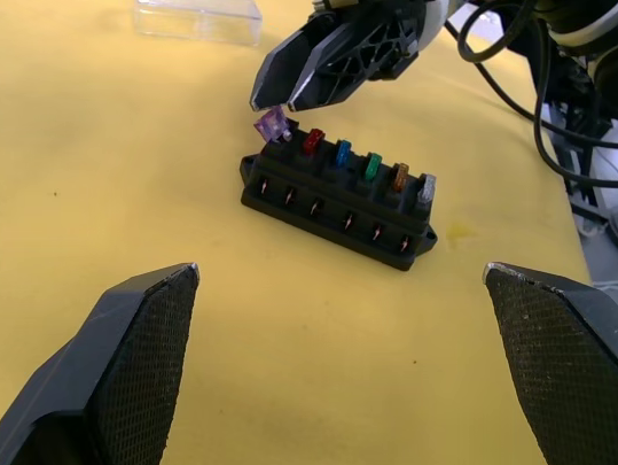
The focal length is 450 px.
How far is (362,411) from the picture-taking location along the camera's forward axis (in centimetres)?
17.9

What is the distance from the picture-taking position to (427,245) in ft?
0.809

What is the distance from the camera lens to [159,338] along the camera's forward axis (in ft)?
0.255

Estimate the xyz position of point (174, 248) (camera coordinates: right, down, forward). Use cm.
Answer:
(-6.4, 0.8, 21.4)

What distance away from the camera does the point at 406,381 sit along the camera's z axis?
194 millimetres

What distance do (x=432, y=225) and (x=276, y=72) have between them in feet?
0.414

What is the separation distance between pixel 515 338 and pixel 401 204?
0.467ft

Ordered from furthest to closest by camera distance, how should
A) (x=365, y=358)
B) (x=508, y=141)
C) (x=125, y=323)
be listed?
(x=508, y=141)
(x=365, y=358)
(x=125, y=323)

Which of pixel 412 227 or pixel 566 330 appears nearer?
pixel 566 330

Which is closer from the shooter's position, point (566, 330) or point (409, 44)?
point (566, 330)

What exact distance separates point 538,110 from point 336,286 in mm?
280

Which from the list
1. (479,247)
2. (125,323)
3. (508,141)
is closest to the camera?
(125,323)

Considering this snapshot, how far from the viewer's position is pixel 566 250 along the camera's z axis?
29.0 cm

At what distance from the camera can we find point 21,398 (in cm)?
5.8

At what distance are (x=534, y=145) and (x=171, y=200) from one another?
0.303 m

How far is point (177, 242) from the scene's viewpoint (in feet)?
0.711

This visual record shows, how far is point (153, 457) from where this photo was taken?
0.074 metres

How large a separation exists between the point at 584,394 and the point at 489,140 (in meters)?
0.325

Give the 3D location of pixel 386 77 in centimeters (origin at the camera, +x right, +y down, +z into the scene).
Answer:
(4.6, -9.1, 26.9)

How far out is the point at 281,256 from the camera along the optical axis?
0.747 feet

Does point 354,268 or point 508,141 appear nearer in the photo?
point 354,268

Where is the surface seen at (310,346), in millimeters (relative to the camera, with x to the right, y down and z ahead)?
(0, 49, 195)

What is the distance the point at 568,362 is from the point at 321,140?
0.185m
